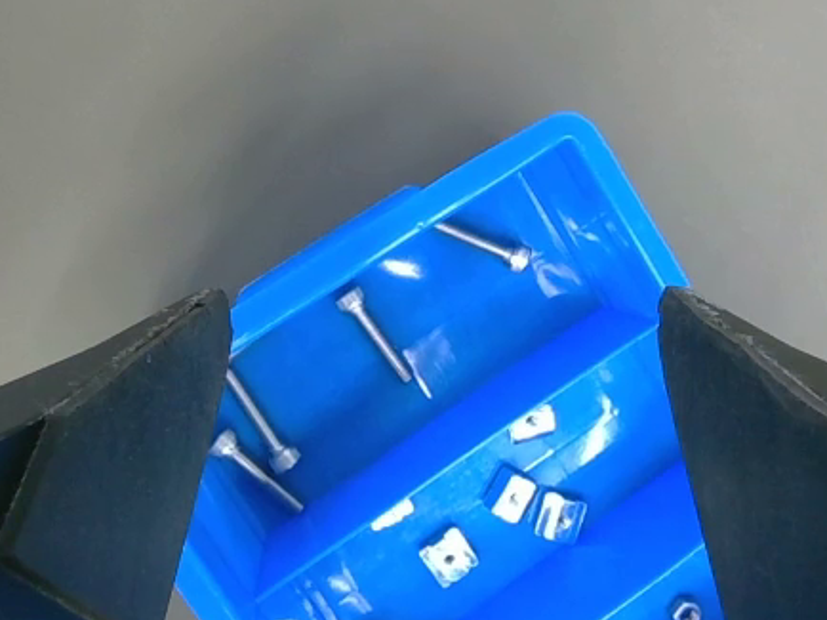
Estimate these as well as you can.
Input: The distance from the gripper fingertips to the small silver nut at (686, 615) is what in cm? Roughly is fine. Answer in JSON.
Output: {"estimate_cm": 28}
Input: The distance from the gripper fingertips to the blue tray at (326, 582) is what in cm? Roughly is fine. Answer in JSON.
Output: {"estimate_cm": 23}
